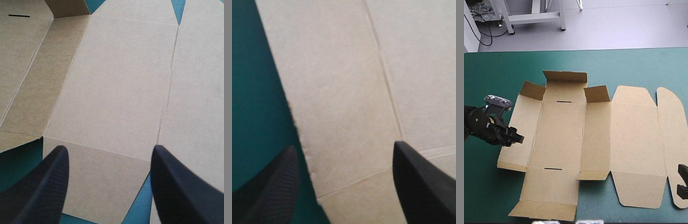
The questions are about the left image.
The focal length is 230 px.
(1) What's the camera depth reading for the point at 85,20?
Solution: 49.3 cm from the camera.
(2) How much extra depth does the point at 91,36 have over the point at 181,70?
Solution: Roughly 6.4 cm farther from the camera.
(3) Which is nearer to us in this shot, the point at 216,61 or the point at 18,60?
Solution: the point at 216,61
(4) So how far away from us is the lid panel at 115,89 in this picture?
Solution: It's 41.0 cm away.
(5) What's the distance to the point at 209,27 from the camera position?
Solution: Approximately 43.7 cm.
